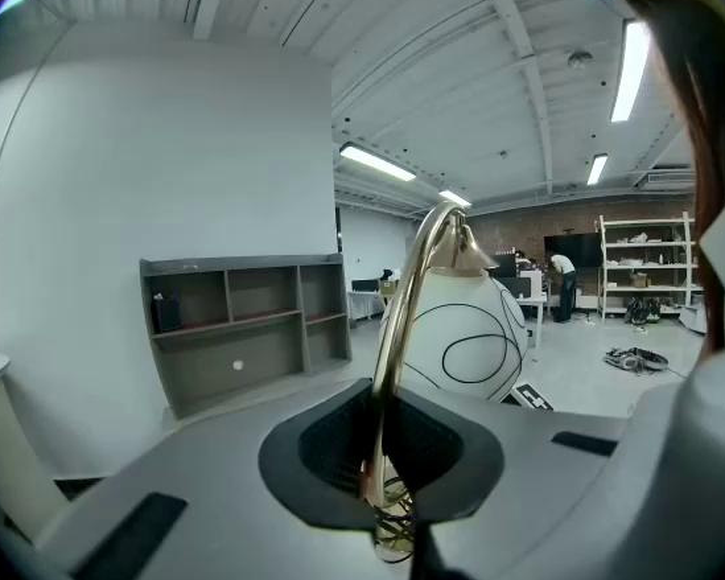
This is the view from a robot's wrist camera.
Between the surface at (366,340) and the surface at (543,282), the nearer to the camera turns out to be the surface at (543,282).
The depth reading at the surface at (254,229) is 33.6in.
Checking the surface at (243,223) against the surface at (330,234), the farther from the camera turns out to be the surface at (330,234).
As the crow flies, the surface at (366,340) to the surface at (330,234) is 95.1in.
